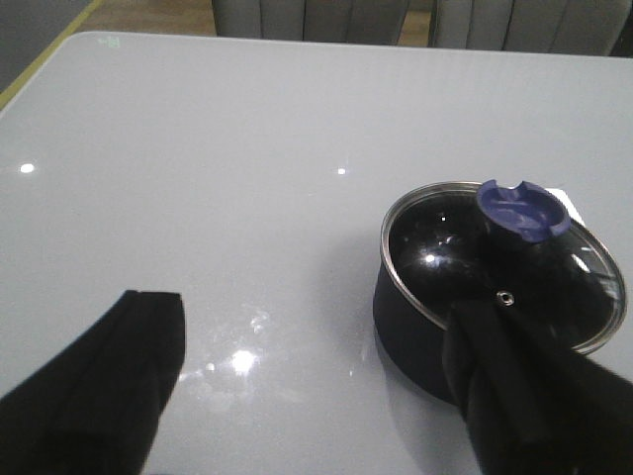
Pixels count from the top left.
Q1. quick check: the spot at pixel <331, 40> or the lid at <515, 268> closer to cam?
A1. the lid at <515, 268>

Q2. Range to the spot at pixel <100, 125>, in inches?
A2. 23.9 in

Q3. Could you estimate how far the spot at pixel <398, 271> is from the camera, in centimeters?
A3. 34.4 cm

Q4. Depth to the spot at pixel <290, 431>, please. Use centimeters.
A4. 34.1 cm

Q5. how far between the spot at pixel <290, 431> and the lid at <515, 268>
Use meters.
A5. 0.192 m

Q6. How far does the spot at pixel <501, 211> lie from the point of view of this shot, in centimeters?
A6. 32.4 cm

